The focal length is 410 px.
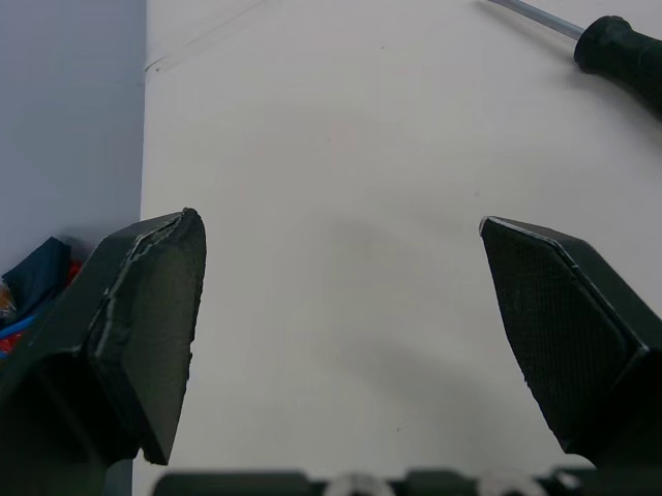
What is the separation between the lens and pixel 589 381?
0.06 metres

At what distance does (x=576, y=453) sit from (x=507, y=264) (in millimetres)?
38

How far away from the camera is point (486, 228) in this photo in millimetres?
99

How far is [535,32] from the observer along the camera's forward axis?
0.712ft

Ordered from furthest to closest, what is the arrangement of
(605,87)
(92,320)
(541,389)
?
(605,87)
(541,389)
(92,320)

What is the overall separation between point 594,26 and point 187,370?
230 millimetres

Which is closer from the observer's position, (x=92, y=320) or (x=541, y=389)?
(x=92, y=320)

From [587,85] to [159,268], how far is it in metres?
0.21

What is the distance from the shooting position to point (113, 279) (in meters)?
0.06

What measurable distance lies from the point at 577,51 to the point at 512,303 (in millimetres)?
174

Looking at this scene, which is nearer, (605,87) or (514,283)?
(514,283)

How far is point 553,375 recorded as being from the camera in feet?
0.23

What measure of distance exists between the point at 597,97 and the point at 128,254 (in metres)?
0.20

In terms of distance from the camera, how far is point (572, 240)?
0.241 ft

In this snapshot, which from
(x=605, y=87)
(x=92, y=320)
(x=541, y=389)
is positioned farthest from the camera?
(x=605, y=87)

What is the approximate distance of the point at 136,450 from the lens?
0.213 ft

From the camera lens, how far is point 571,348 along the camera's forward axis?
6.7cm

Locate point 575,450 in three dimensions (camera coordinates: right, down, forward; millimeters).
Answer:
(41, 34, 67)

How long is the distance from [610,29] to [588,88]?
1.13 inches

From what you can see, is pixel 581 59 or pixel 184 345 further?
pixel 581 59

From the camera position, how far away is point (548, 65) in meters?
0.20

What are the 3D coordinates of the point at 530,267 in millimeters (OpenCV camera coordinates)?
(39, 4, 79)

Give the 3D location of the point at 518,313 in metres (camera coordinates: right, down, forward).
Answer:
(0.039, 0.014, 0.084)
